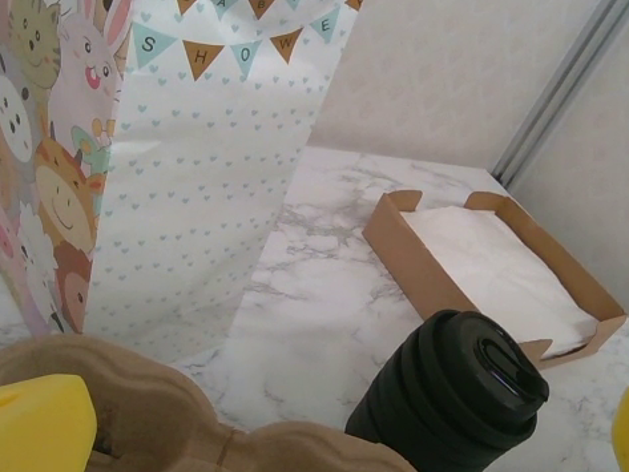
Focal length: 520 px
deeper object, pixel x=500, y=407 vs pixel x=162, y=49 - pixel x=500, y=407
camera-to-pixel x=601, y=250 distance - 0.746 meters
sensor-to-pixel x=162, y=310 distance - 0.303 meters
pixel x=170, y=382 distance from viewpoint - 0.242 meters
